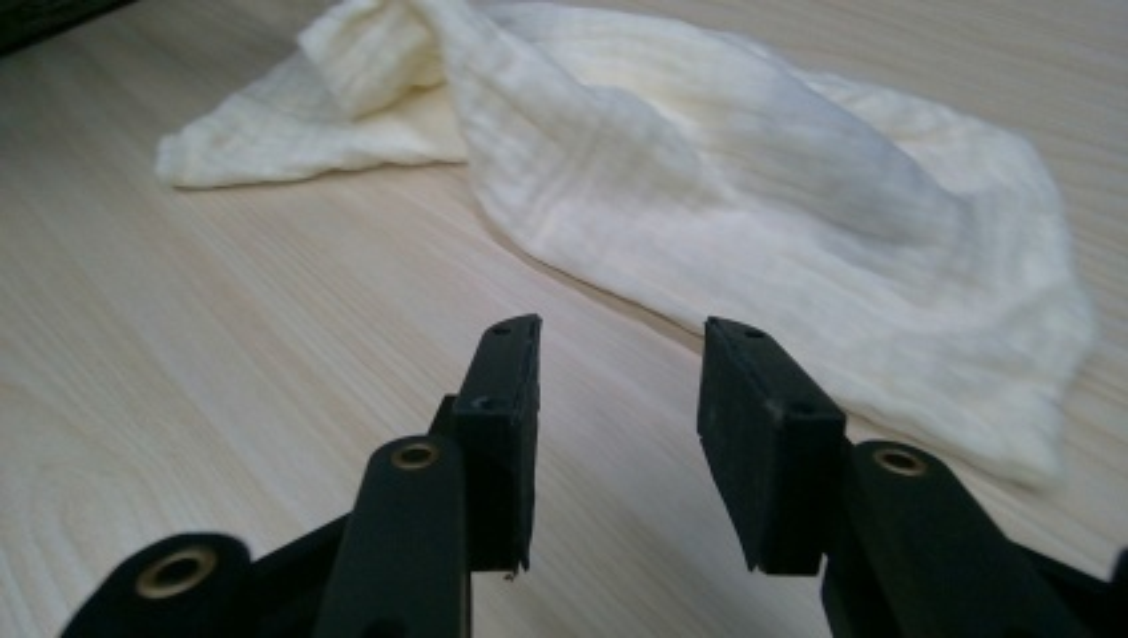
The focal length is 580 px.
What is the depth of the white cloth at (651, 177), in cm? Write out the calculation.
True size ≈ 31.1 cm
Endpoints: (297, 53), (1092, 333)
Size in the image = √((1092 − 297)² + (333 − 53)²) = 843 px
Depth = focal length × true size / size in the image = 580 × 31.1 / 843 = 21.4 cm
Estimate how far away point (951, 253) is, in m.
0.180
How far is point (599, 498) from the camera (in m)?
0.144
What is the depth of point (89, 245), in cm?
20.0
